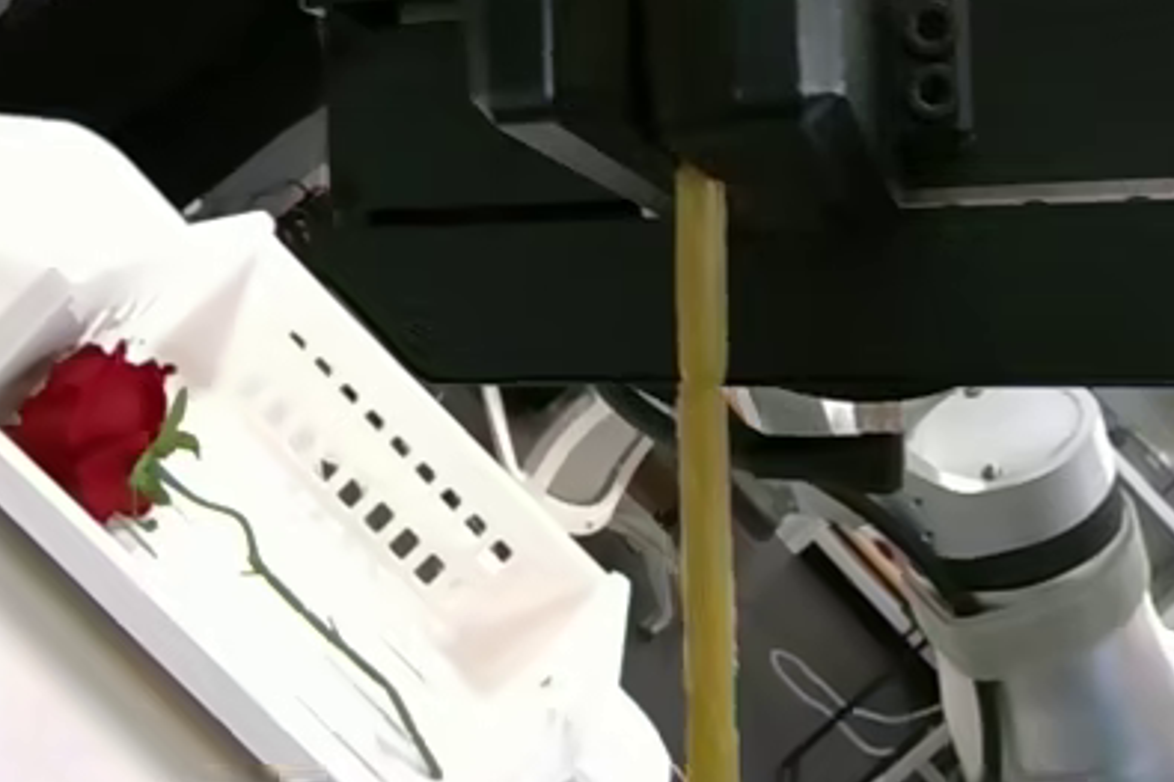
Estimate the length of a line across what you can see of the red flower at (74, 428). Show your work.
True span ≈ 6.4 cm
Edges: (18, 418), (152, 442)
Span in the image = √((152 - 18)² + (442 - 418)²) = 136 px
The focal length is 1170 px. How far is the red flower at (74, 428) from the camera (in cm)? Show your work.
Distance = focal length · true span / span in the image = 1170 · 6.4 / 136 = 55.1 cm
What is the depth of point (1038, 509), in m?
0.31
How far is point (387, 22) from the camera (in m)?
0.14
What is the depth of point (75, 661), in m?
0.53
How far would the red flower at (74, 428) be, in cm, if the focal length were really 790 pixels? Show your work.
Distance = focal length · true span / span in the image = 790 · 6.4 / 136 = 37.2 cm
